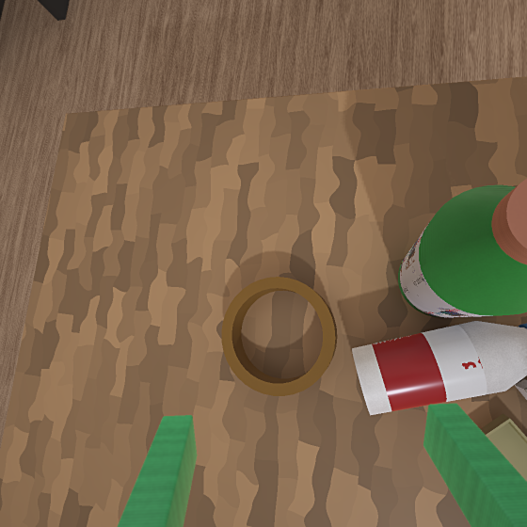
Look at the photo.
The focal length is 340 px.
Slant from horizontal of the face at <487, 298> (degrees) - 63°
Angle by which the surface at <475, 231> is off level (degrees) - 63°
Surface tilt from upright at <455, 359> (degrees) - 78°
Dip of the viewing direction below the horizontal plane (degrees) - 72°
